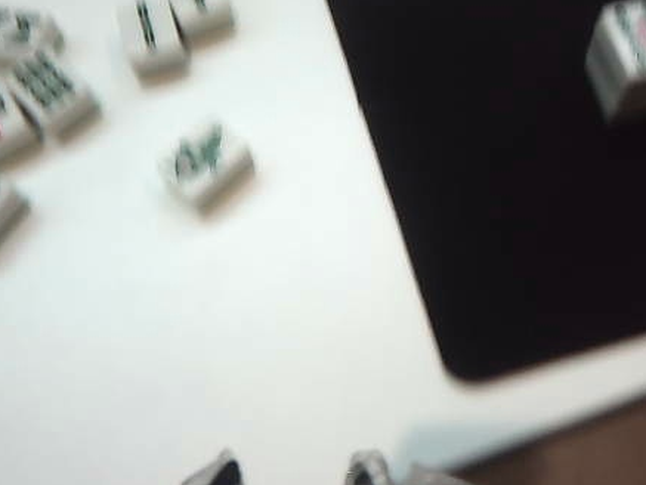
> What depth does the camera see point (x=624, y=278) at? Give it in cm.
34.2 cm.
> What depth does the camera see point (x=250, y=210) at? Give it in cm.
37.9 cm.
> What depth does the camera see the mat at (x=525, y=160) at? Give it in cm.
37.3 cm.
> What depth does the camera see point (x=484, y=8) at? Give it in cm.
41.8 cm.
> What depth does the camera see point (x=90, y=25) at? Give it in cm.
44.2 cm.
